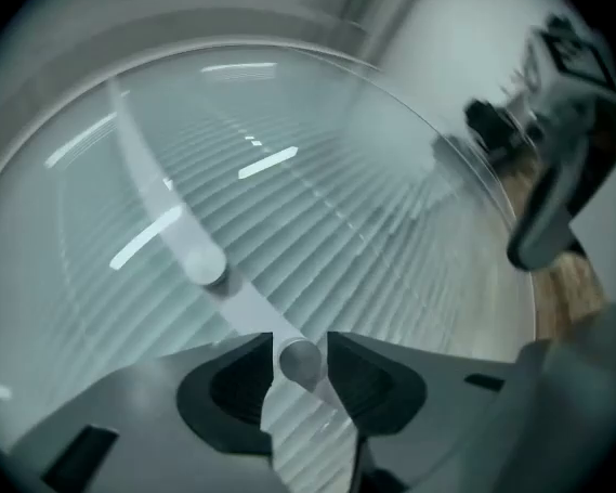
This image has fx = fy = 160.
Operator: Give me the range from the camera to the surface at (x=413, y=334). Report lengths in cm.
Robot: 17.6 centimetres
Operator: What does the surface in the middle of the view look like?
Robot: It is a pale grey-green, shiny surface with parallel ridges or stripes.
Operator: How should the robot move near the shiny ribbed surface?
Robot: Move slowly and press lightly so the gripper doesn't scrape or knock it.
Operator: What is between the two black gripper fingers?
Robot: A pale strip with a rounded end
